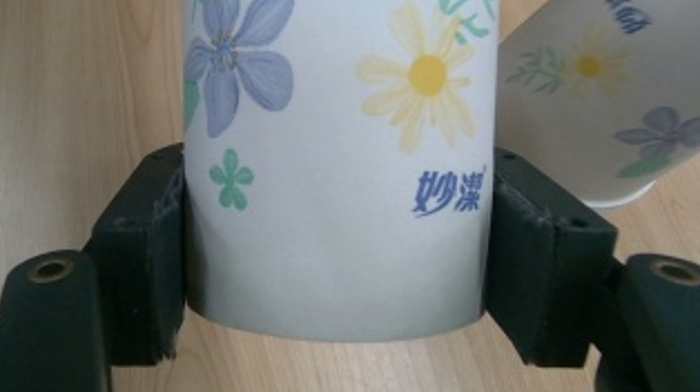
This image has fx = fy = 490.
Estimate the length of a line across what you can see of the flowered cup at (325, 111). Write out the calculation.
True span ~ 5.1 cm
Edge pixels: (186, 111), (493, 111)
Span in the image = 493 - 186 = 307 px
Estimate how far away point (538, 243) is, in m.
0.072
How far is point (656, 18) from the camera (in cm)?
11.0
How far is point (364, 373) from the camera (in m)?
0.220
